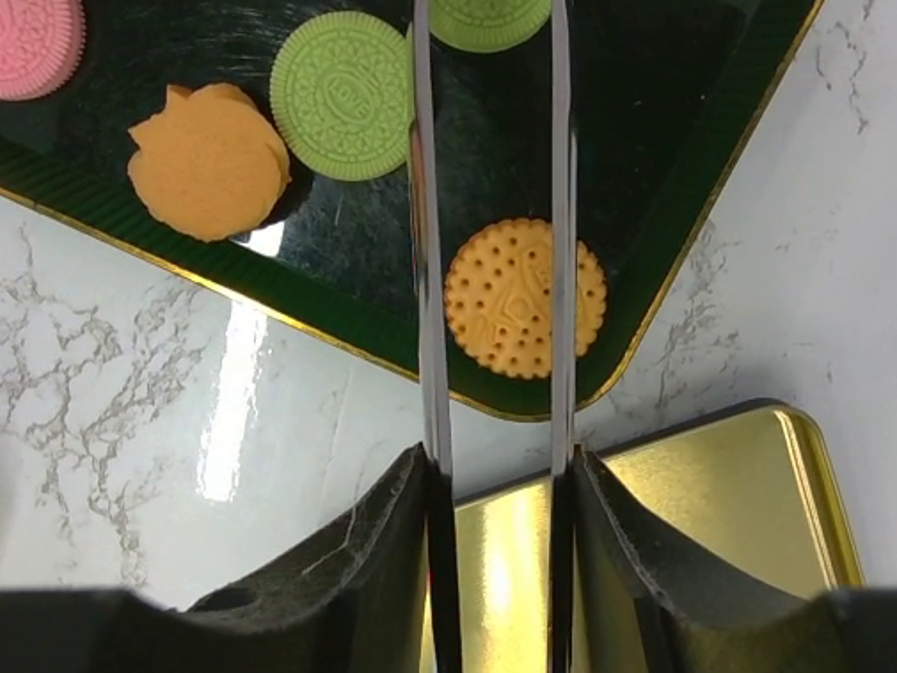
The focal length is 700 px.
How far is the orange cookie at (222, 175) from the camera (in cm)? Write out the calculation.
Real span: about 3.9 cm
Endpoints: (154, 116), (266, 214)
Span in pixels = sqrt((266 - 154)^2 + (214 - 116)^2) = 149 px
Depth = focal length * real span / span in pixels = 700 * 3.9 / 149 = 18.3 cm
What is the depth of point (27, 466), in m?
0.232
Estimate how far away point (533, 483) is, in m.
0.227
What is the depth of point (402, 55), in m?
0.188
